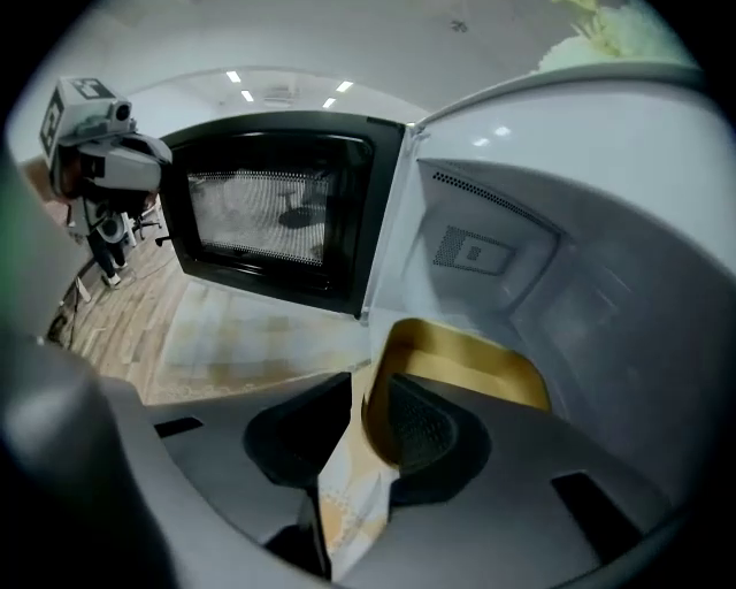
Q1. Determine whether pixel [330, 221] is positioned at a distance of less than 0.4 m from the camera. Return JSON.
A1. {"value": true}

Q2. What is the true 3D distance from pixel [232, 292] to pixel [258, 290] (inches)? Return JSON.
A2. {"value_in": 2.3}

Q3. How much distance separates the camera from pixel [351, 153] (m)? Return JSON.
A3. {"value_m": 0.146}

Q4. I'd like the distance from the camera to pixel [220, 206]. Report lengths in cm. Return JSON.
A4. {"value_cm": 18.5}

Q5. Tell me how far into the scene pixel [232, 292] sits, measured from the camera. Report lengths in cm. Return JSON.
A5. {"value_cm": 26.0}

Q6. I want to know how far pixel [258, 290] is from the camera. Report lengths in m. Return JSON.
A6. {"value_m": 0.258}

